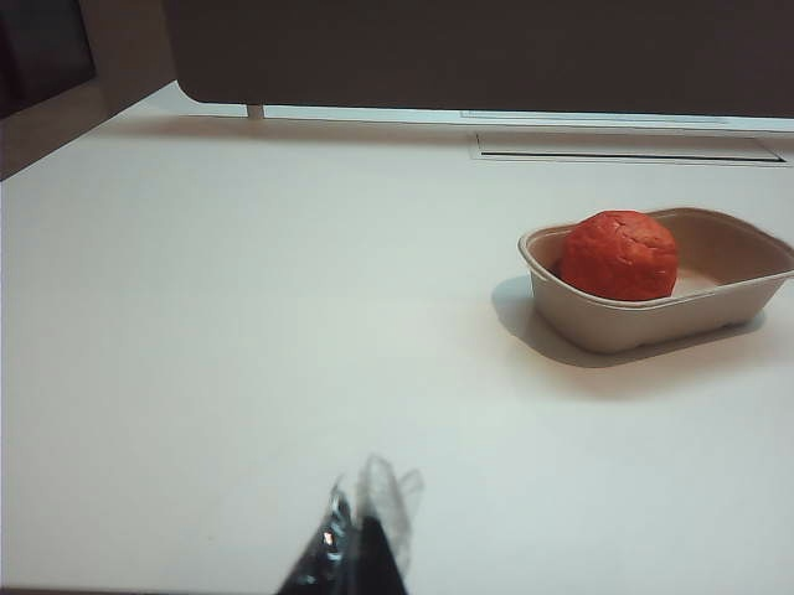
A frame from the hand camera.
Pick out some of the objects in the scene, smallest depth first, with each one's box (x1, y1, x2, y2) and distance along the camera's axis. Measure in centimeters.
1. red ball: [560, 211, 677, 301]; 34.8 cm
2. beige cardboard tray: [519, 208, 794, 353]; 42.8 cm
3. dark desk divider panel: [165, 0, 794, 117]; 74.9 cm

